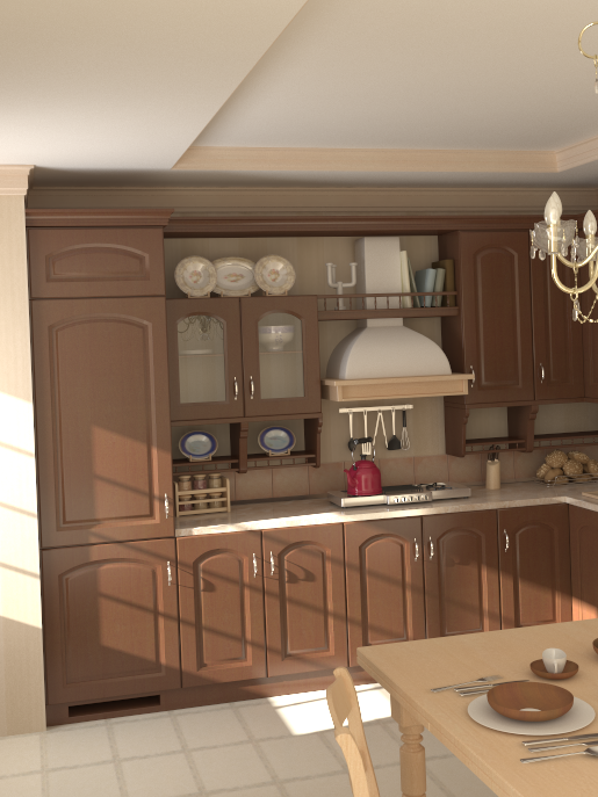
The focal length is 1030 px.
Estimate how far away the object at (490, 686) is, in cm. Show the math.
Opposite edges: (454, 689), (529, 680)
Real size ~ 19.6 cm
Size in pixels = sqrt((529 - 454)**2 + (689 - 680)**2) = 76 px
Distance = focal length * real size / size in pixels = 1030 * 19.6 / 76 = 265.6 cm
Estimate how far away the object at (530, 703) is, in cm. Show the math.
Opposite edges: (487, 700), (573, 700)
Real size ~ 20.6 cm
Size in pixels = 573 - 487 = 86 px
Distance = focal length * real size / size in pixels = 1030 * 20.6 / 86 = 246.7 cm
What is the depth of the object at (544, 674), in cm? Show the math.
Opposite edges: (531, 669), (579, 669)
Real size ~ 12.8 cm
Size in pixels = 579 - 531 = 48 px
Distance = focal length * real size / size in pixels = 1030 * 12.8 / 48 = 274.7 cm
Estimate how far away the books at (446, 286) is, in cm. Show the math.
Opposite edges: (442, 259), (446, 306)
Real size ~ 25.3 cm
Size in pixels = sqrt((446 - 442)**2 + (306 - 259)**2) = 47 px
Distance = focal length * real size / size in pixels = 1030 * 25.3 / 47 = 554.4 cm
